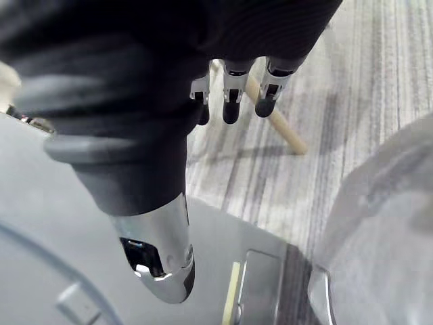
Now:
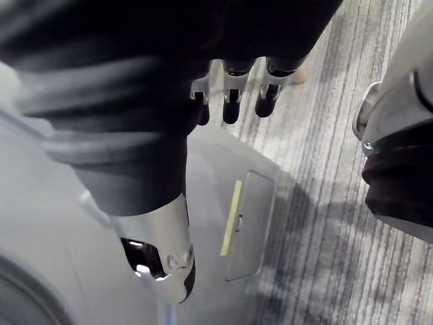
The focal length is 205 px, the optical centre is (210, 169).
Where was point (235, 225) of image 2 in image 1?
[233, 316]
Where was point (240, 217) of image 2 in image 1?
[239, 307]
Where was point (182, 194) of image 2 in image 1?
on the gripper
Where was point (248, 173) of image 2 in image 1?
[247, 253]
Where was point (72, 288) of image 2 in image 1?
out of view
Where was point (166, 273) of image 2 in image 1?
on the gripper
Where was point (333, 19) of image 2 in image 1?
[326, 98]
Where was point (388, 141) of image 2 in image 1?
moved
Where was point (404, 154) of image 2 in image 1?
moved
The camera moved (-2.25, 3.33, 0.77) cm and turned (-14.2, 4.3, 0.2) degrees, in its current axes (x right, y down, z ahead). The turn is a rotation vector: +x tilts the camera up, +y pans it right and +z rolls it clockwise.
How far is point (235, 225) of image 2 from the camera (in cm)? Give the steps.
Match in image 1: (233, 316)
Lens distortion: small
Corrected for the turn = (233, 316) rotated by (14.2, -4.3, -0.2) degrees = (216, 249)
Disparity in y = 249 - 225 = 24 px
Pixels from centre = 249 - 169 = 80 px
Depth = (focal length × move down - pixels from centre × move ahead) / disparity = (205 × 3.33 - 80 × 0.77) / 24 = (682.65 - 61.6) / 24 = 621.05 / 24 = 25.9 cm
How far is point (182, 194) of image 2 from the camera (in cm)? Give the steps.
Match in image 1: it moves with the camera, so can't triangulate
Estimated depth ≈ 5.6 cm
